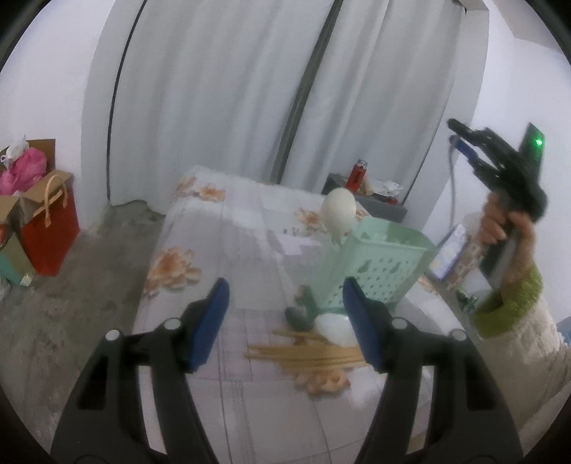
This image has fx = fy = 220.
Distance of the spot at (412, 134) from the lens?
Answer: Along the camera's viewing axis, the spot at (412, 134) is 136.5 centimeters out.
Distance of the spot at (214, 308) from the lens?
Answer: Along the camera's viewing axis, the spot at (214, 308) is 9.2 centimeters out.
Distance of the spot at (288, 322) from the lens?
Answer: Along the camera's viewing axis, the spot at (288, 322) is 27.8 centimeters out.
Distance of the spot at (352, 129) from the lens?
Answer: Along the camera's viewing axis, the spot at (352, 129) is 128.8 centimeters out.
